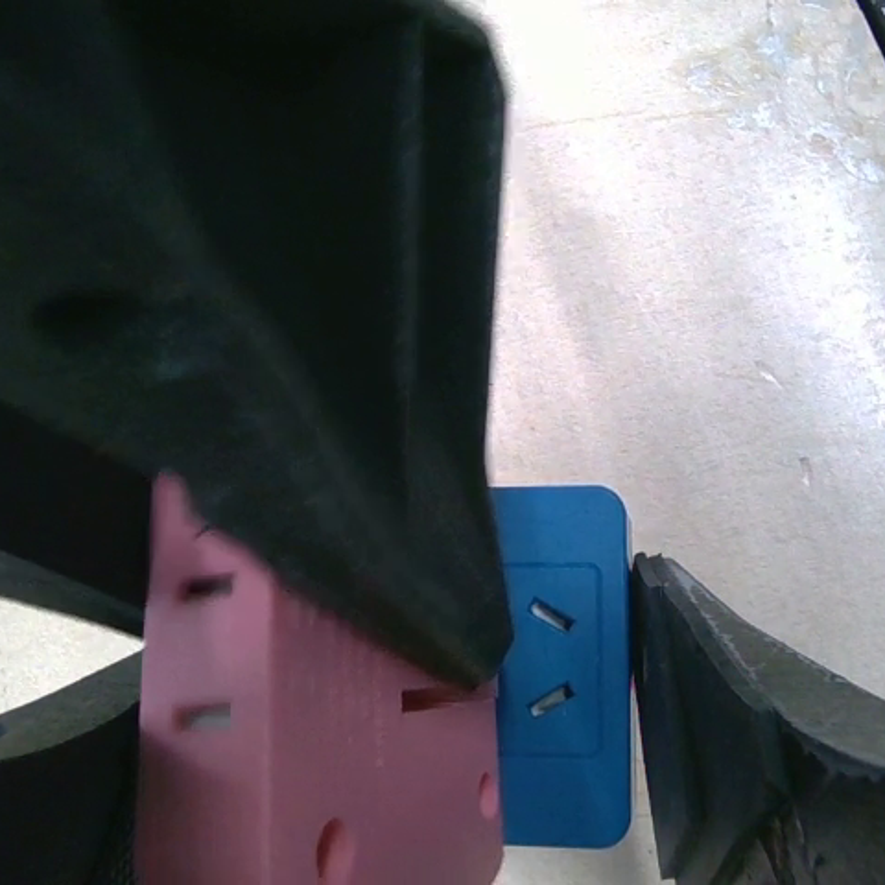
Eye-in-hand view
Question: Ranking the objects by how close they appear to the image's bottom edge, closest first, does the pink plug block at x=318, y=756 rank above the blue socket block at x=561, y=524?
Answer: yes

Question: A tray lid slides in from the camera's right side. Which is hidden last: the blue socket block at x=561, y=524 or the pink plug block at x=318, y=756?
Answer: the pink plug block

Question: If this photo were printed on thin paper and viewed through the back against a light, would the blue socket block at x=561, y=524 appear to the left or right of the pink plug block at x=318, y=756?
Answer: left

